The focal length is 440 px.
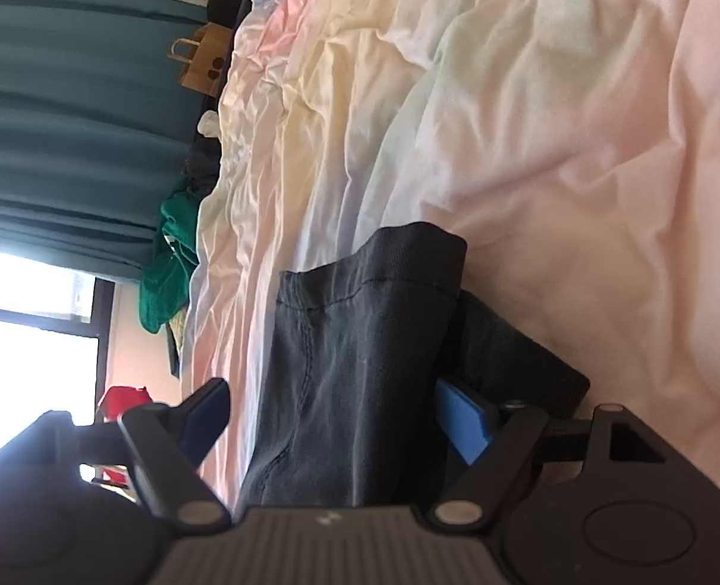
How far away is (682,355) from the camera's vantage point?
104 millimetres

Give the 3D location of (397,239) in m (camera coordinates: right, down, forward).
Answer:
(0.013, -0.018, 0.150)

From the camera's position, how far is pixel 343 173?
35.4 centimetres

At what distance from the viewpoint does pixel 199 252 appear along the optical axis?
0.710 m

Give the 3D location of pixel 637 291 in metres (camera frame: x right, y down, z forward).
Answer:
(0.090, 0.000, 0.123)

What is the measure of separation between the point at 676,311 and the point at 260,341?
1.367 feet

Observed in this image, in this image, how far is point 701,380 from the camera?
9.7 centimetres

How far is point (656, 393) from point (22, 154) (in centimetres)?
211.8

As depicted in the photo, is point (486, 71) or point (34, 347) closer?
point (486, 71)

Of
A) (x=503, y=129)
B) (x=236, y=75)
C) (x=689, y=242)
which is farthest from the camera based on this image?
(x=236, y=75)

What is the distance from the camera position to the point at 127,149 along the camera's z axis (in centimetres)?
164.6

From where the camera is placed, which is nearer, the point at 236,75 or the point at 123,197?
the point at 236,75

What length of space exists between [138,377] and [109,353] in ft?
0.593

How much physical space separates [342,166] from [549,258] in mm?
235

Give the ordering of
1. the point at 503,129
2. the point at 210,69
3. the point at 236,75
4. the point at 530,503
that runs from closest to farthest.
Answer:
1. the point at 530,503
2. the point at 503,129
3. the point at 236,75
4. the point at 210,69

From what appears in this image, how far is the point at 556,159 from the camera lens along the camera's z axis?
156mm

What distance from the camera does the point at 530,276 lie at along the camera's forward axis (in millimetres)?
166

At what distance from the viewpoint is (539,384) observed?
0.119 meters

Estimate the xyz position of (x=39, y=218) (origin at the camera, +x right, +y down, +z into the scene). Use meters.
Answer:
(-1.346, -0.308, 1.492)

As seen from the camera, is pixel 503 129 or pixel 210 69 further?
pixel 210 69

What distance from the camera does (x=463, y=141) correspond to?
0.646 feet

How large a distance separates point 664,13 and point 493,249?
12.5 centimetres

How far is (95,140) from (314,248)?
173.2 centimetres
